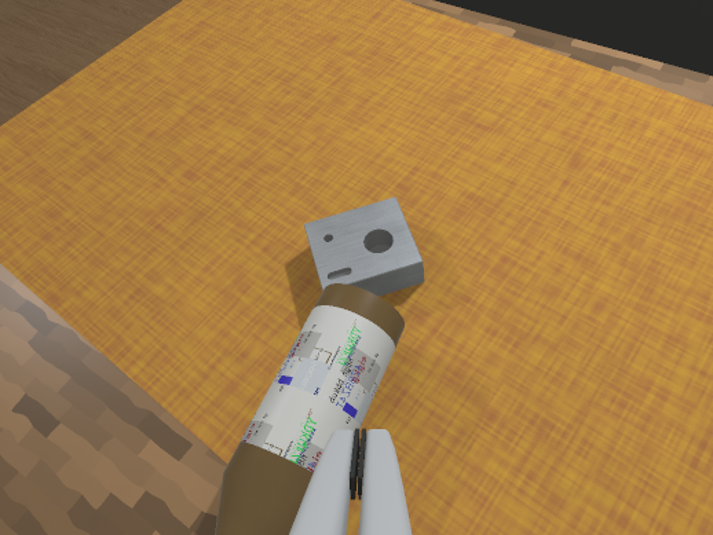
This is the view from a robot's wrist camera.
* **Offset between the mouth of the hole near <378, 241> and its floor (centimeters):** 1.7 centimetres
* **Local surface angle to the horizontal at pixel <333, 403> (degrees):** 36°
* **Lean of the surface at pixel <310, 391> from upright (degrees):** 83°
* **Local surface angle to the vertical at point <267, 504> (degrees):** 60°
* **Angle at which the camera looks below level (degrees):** 55°
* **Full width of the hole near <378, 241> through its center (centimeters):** 1.9 centimetres
